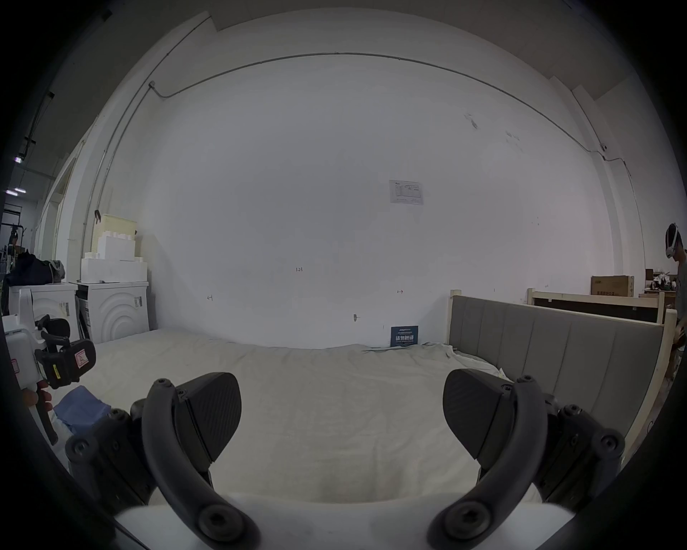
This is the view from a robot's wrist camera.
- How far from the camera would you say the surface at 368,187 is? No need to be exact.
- About 122 centimetres
